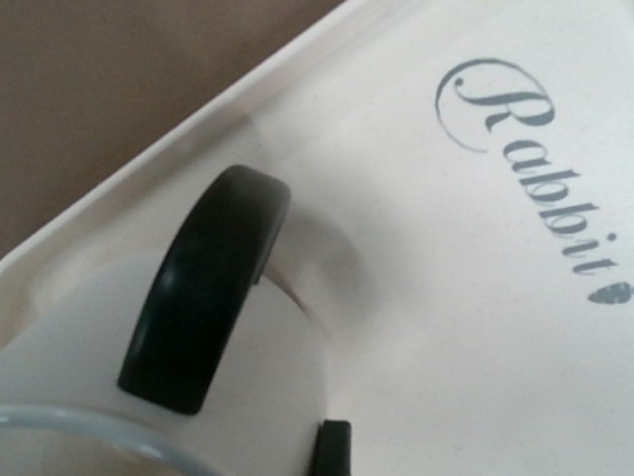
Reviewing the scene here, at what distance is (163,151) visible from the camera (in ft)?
0.55

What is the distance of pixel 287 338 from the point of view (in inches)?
6.28

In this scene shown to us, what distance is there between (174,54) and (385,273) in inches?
3.40

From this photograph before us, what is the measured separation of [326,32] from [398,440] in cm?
13.2

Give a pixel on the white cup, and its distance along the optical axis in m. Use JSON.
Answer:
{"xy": [75, 351], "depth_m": 0.117}

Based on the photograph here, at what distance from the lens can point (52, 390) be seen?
10.4 centimetres

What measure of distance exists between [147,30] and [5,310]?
96 millimetres

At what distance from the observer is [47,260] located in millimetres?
186

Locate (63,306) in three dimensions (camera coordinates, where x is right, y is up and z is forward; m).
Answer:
(-0.059, -0.016, 0.144)

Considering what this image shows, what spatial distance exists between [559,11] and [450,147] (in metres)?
0.04

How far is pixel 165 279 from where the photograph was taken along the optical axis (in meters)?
0.10

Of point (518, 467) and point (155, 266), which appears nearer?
point (155, 266)

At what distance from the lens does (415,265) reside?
179 millimetres

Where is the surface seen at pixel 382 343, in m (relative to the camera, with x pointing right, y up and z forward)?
(0.021, -0.033, 0.190)

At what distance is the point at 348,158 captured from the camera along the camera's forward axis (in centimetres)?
17.0

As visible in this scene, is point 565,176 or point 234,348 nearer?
point 234,348

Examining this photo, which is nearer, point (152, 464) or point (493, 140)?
point (493, 140)

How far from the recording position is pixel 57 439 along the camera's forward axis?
0.576 feet
